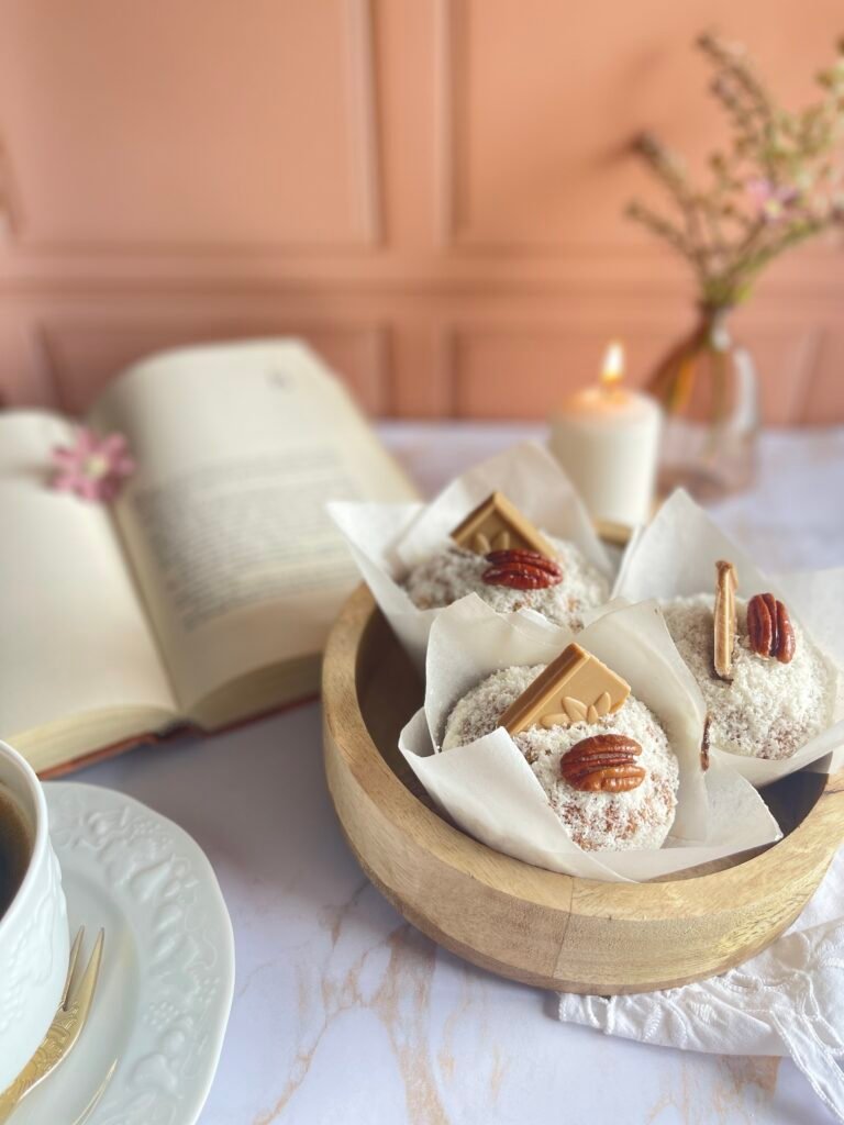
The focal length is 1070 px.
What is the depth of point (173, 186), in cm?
62.4
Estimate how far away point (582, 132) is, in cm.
57.7
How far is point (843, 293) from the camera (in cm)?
61.0
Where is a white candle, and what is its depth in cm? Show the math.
Pixel: (609, 444)
Edge pixels: (607, 349), (622, 523)
Span in the image = √((622 - 607)² + (523 - 349)²) = 175 px
Actual span ≈ 8.3 cm
Depth = focal length × actual span / span in the image = 1070 × 8.3 / 175 = 50.7 cm
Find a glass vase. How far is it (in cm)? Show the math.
Pixel: (707, 411)
Edge pixels: (707, 308), (707, 499)
Span in the image = 499 - 308 = 191 px
Actual span ≈ 10.1 cm
Depth = focal length × actual span / span in the image = 1070 × 10.1 / 191 = 56.6 cm
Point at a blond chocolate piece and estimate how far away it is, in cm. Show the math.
Pixel: (567, 693)
Edge pixels: (501, 719), (620, 676)
Span in the image = √((620 - 501)² + (719 - 676)²) = 127 px
Actual span ≈ 3.9 cm
Depth = focal length × actual span / span in the image = 1070 × 3.9 / 127 = 32.9 cm
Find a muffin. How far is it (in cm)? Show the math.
Pixel: (568, 770)
Edge pixels: (467, 694), (672, 815)
Span in the image = √((672 - 467)² + (815 - 694)²) = 238 px
Actual span ≈ 7.3 cm
Depth = focal length × actual span / span in the image = 1070 × 7.3 / 238 = 32.8 cm
